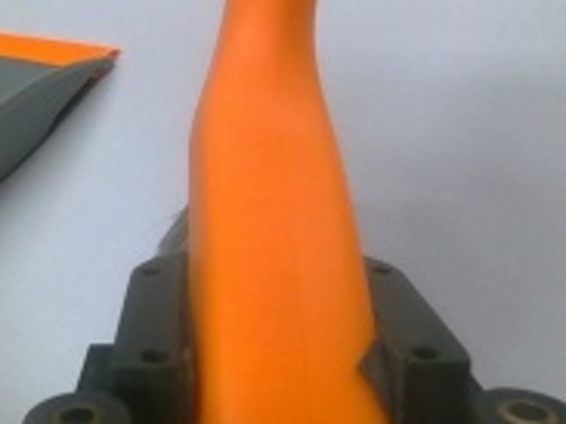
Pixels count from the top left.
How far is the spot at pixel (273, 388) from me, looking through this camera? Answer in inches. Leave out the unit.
2.8
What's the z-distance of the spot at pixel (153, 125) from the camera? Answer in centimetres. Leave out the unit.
20.1
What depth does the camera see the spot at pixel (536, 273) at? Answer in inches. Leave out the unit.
5.4
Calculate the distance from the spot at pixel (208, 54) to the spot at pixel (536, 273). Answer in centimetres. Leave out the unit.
12.2
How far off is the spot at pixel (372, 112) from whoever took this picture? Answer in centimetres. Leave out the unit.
17.6
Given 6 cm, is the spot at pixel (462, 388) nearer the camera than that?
No
